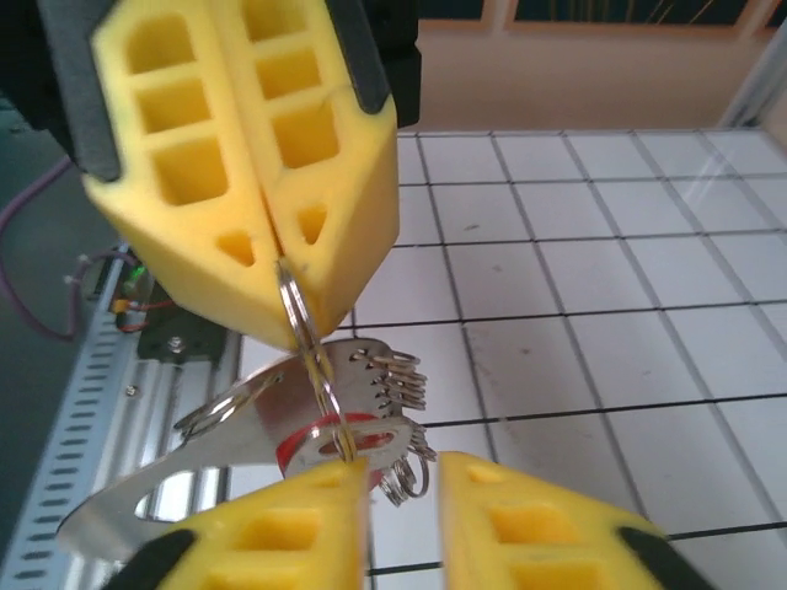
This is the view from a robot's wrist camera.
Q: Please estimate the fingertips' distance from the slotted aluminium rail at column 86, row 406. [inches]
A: 15.0
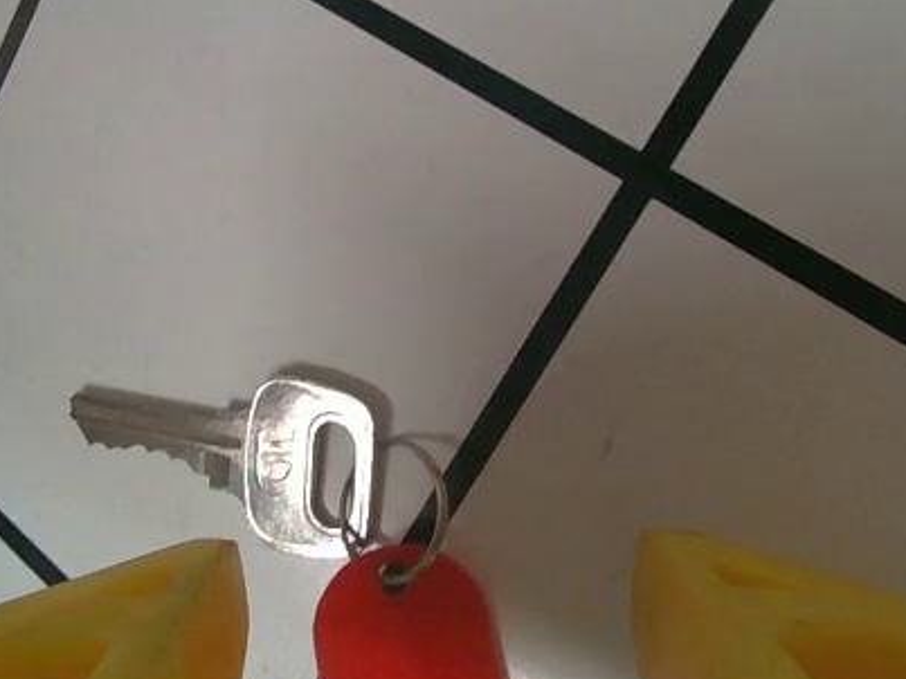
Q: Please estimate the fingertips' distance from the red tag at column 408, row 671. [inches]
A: 1.0
